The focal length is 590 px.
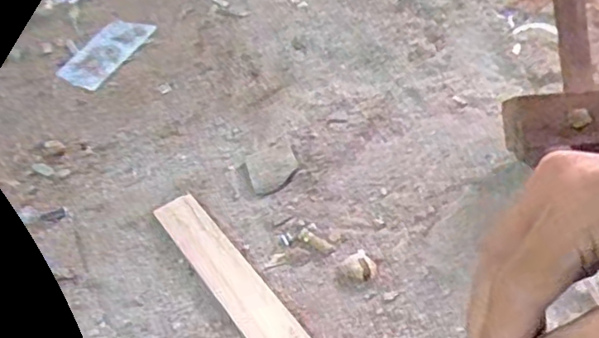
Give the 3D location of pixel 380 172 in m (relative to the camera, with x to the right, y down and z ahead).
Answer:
(0.078, 0.004, 0.558)

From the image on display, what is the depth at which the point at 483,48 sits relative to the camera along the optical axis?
0.691 metres

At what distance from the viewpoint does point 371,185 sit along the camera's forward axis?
0.546 m

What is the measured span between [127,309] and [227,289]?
0.267 feet

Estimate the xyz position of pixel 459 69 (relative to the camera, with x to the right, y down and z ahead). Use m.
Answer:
(0.184, -0.114, 0.672)

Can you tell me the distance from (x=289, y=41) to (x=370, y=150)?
23.5cm

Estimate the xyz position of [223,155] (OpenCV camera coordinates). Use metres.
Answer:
(-0.077, -0.014, 0.593)

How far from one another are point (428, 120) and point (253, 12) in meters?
0.324

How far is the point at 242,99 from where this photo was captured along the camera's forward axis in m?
0.666

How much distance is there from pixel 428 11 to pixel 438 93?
0.163 m

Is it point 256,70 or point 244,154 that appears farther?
point 256,70

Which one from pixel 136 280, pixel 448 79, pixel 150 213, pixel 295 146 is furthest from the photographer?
pixel 448 79

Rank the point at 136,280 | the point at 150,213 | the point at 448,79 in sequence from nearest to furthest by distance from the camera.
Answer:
the point at 136,280 < the point at 150,213 < the point at 448,79

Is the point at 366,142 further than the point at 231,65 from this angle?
No

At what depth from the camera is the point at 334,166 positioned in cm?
56.5

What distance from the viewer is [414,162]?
56.4 centimetres

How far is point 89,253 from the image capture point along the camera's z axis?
512mm

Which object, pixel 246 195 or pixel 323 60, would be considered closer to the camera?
pixel 246 195

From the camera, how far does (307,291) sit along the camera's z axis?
1.524ft

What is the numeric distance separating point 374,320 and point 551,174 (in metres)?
0.245

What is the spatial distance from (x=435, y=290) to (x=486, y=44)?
36.2cm

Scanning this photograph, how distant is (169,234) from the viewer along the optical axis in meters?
0.512

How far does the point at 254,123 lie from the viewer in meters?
0.632
